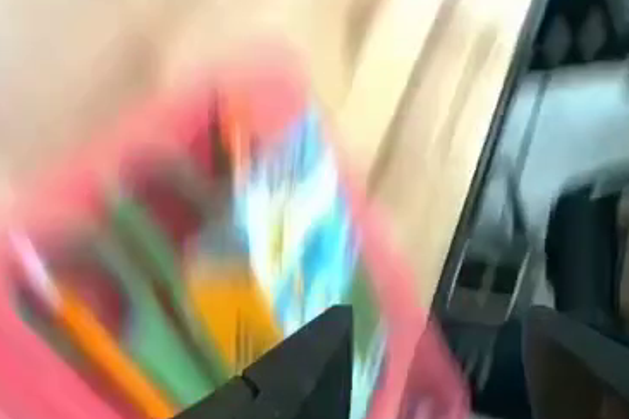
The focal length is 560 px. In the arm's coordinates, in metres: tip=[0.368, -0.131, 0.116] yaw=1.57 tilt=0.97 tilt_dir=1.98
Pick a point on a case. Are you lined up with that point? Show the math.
Case: pixel (48, 351)
Where the gripper would land if it went straight down: (112, 289)
Offset right in the image ≈ -0.019 m
Offset up in the image ≈ -0.018 m
Image right, in the arm's axes = (cos(yaw), sin(yaw)) = (cos(1.57), sin(1.57)) = (0.001, 1.000)
Image up, in the arm's axes = (-sin(yaw), cos(yaw)) = (-1.000, 0.001)
Move = offset right × image right + offset up × image up = -0.019 × (0.001, 1.000) + (-0.018) × (-1.000, 0.001) = (0.018, -0.019) m
Target = tip + move = (0.368, -0.131) + (0.018, -0.019) = (0.386, -0.150) m
Length of the move = √(0.018² + (-0.019)²) = 0.026 m
Lined up (within 0.02 m)? 0.026 ≥ 0.02, so no
